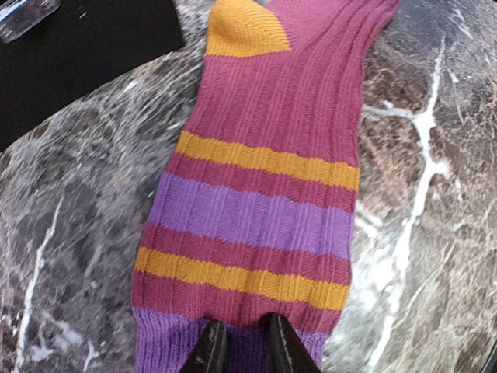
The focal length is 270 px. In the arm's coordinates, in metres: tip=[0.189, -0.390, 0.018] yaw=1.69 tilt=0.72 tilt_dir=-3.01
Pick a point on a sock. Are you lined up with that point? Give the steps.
Sock: at (247, 238)
Where the gripper would land if lowered straight down: (247, 325)
Offset right in the image ≈ 0.001 m
Offset up in the image ≈ 0.034 m
Image right, in the arm's axes = (cos(yaw), sin(yaw)) = (cos(1.69), sin(1.69)) = (-0.119, 0.993)
Image up, in the arm's axes = (-sin(yaw), cos(yaw)) = (-0.993, -0.119)
Move = offset right × image right + offset up × image up = 0.001 × (-0.119, 0.993) + 0.034 × (-0.993, -0.119) = (-0.034, -0.003) m
New position = tip + move = (0.189, -0.390) + (-0.034, -0.003) = (0.155, -0.393) m
Length of the move = √((-0.034)² + (-0.003)²) = 0.034 m
Lined up (within 0.02 m)? 0.034 ≥ 0.02, so no
